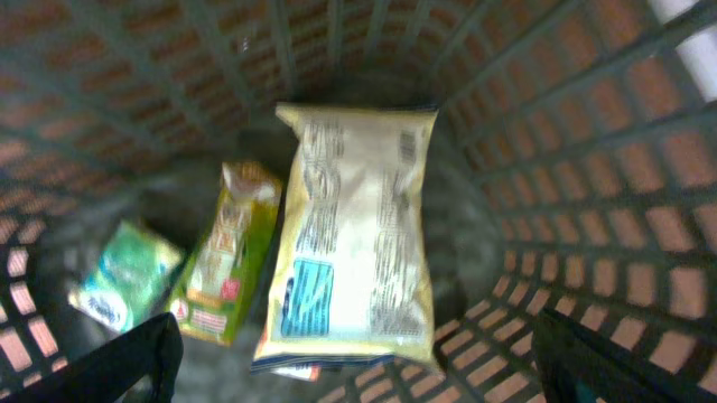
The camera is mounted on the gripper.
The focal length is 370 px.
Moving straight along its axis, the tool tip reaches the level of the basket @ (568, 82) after 13 centimeters.
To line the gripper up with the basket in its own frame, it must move 5 centimeters up.
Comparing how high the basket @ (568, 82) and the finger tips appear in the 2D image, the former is higher.
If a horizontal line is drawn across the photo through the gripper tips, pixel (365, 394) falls below it.
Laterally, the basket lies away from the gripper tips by 11 centimeters to the right.
